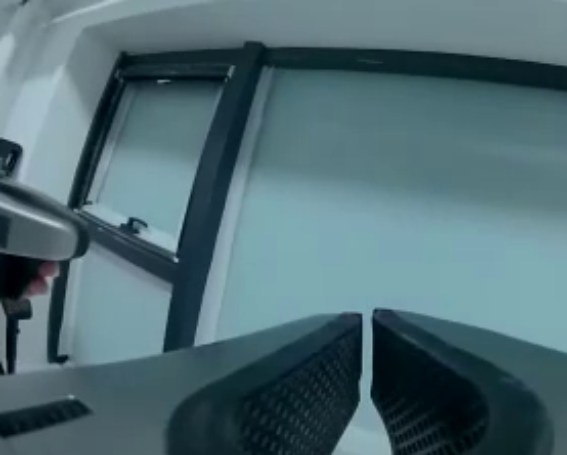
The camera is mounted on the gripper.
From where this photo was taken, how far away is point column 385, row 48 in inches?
35.4
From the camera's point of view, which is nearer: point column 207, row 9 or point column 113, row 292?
point column 207, row 9
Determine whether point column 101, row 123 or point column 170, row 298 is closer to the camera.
point column 170, row 298
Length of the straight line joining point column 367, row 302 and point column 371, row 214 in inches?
11.1
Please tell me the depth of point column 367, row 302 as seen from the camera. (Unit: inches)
37.9
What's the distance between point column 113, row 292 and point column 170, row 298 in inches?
19.9
